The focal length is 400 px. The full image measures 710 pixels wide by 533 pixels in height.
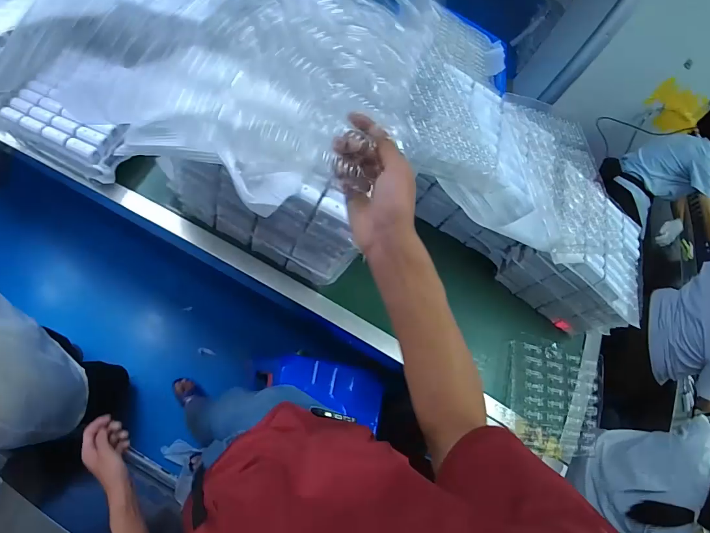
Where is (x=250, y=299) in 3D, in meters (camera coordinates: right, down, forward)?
(-0.392, 0.124, 1.467)

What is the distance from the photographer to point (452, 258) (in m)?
1.023

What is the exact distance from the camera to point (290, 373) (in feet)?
2.971

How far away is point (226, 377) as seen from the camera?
1385 millimetres

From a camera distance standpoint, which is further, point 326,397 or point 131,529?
point 326,397

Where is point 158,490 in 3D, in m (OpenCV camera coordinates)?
(-0.647, 0.800, 1.126)

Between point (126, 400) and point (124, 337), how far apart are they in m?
0.245

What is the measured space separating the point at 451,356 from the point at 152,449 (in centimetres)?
126.9

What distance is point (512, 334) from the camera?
3.010 feet

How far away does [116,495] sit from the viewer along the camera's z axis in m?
0.415

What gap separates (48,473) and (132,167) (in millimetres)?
791

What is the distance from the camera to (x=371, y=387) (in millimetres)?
946

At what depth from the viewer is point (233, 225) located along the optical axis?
0.735 meters

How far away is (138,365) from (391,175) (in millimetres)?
1268

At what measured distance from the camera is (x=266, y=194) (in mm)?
541

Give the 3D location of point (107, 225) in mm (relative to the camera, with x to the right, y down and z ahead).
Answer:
(-895, -166, 1258)

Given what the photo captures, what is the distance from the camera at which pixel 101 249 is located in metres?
1.249

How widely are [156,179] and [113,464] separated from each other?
58.5 centimetres

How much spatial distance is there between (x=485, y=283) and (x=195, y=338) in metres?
1.039
